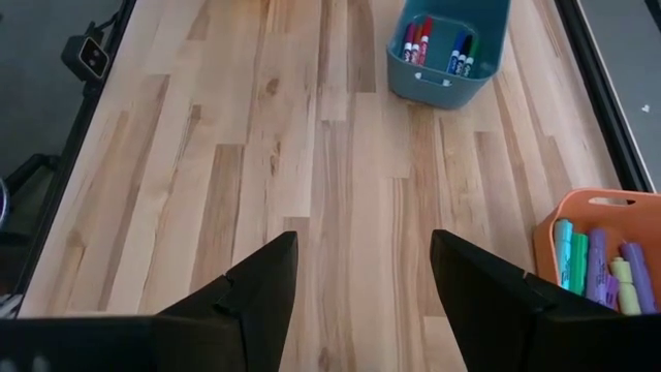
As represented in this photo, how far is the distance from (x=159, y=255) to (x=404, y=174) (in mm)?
318

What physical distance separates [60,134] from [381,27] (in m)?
1.562

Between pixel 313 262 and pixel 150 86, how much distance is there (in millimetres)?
359

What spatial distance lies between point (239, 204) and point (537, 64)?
497 mm

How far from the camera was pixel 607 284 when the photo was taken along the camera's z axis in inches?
14.39

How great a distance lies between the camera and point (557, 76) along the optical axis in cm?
51.1

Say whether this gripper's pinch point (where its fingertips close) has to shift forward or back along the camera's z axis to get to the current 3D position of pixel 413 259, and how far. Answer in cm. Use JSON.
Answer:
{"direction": "forward", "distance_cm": 28.7}

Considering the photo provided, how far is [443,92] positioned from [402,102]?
64 millimetres

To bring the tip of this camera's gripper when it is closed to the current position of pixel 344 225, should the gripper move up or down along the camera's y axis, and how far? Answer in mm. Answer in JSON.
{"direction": "down", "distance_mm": 31}

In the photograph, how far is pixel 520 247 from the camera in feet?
1.323

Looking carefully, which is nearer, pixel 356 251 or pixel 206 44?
pixel 356 251

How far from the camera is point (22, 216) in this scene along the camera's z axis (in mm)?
1286

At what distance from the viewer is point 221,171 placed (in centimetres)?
44.0

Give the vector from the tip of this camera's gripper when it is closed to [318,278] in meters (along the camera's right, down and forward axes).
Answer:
(-0.031, 0.089, 0.278)

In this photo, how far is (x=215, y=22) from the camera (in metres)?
0.547

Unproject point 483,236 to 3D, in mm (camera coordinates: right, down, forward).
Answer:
(180, 62, 409)

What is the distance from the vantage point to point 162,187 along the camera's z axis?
429 mm

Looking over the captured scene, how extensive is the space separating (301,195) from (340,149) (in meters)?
0.085

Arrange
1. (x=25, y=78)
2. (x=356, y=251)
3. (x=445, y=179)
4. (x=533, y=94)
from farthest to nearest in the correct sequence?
1. (x=25, y=78)
2. (x=533, y=94)
3. (x=445, y=179)
4. (x=356, y=251)

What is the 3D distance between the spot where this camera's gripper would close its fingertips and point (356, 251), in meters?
0.297

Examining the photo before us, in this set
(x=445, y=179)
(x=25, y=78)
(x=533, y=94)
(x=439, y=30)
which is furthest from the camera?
(x=25, y=78)

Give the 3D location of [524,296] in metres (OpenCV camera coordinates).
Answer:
(0.036, 0.021, 0.064)

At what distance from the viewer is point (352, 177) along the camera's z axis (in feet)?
1.439

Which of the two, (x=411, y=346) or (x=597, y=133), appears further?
(x=597, y=133)

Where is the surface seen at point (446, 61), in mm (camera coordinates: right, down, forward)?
(169, -192, 514)

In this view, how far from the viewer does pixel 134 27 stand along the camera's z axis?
54.0 cm

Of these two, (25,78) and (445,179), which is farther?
(25,78)
